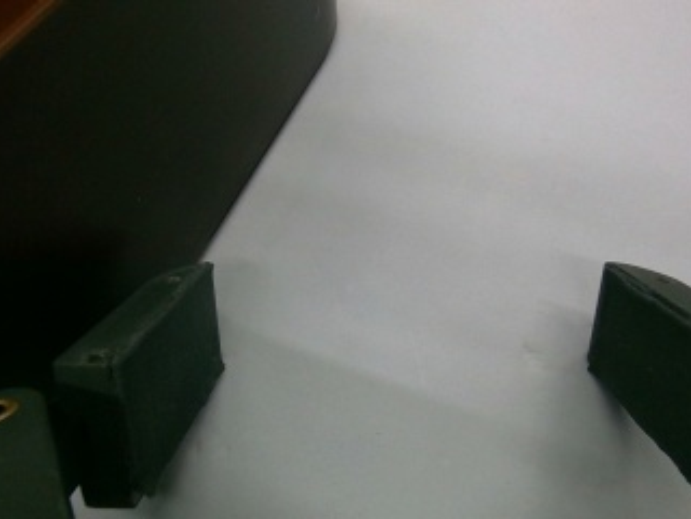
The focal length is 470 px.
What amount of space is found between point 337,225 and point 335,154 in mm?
31

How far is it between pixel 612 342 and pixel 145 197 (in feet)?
0.369

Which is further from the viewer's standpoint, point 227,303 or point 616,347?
point 227,303

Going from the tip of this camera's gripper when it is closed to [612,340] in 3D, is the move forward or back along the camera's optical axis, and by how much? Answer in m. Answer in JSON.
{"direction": "back", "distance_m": 0.022}

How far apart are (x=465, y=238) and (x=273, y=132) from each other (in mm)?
78

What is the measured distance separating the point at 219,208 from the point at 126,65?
0.055m

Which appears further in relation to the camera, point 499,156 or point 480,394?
point 499,156

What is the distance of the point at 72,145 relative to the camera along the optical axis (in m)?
0.098

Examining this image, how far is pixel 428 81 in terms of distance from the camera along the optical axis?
0.619 ft

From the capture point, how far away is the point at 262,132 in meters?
0.163

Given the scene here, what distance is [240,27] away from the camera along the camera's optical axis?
135 millimetres

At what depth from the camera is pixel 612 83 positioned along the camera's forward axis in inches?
7.06

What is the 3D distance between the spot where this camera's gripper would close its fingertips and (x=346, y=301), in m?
0.038

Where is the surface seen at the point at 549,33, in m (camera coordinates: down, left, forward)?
(-0.096, -0.087, 0.195)

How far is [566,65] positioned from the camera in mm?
186

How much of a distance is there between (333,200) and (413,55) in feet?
0.261

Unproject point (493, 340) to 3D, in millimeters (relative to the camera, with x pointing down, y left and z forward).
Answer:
(24, -44, 137)

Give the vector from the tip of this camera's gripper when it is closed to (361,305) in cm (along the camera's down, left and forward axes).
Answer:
(0.8, 0.9, 3.4)

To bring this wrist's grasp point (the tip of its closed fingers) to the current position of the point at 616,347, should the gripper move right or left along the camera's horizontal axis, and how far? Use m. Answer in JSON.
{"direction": "right", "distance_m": 0.039}

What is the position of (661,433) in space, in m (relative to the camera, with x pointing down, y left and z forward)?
(0.030, -0.055, 0.078)

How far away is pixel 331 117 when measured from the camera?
0.183m

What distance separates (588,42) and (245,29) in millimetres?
144

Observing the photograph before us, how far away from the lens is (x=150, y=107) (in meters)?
0.114

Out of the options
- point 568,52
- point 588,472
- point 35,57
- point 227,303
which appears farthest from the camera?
point 568,52

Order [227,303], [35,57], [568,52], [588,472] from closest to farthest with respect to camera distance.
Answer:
[35,57] → [588,472] → [227,303] → [568,52]

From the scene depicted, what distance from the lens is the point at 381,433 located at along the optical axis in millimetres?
128

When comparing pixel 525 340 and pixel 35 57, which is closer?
pixel 35 57
